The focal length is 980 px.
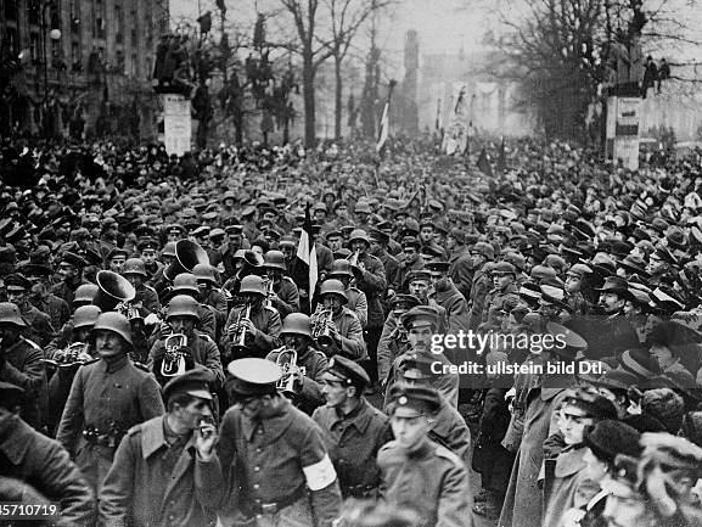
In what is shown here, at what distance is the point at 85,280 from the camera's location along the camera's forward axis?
10.4 metres

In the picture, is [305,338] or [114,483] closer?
[114,483]

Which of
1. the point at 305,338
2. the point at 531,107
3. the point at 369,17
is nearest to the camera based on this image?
the point at 305,338

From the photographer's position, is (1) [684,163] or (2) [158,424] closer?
(2) [158,424]

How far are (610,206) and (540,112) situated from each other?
41.8ft

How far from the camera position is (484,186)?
2269 centimetres

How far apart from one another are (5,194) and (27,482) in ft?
39.5

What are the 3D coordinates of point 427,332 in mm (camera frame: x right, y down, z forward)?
(588, 532, 7509)

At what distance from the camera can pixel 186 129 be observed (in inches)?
1031

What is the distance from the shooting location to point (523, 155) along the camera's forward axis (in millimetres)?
32354

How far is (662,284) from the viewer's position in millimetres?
9099

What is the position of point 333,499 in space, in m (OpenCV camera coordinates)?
(-0.09, 1.22, 5.06)

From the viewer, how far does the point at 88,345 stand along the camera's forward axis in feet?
23.1

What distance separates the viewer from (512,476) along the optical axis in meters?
6.54

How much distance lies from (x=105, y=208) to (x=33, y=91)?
75.2 feet

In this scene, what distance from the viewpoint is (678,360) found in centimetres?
670

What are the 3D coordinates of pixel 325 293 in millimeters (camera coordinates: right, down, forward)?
(-229, 272, 8757)

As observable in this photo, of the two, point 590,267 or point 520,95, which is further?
point 520,95

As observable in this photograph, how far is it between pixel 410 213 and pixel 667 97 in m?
11.7

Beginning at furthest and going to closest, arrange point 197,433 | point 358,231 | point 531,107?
point 531,107 → point 358,231 → point 197,433

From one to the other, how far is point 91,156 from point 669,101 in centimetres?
1519

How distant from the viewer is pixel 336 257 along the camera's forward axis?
1223 centimetres

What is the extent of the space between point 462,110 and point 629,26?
5624 mm
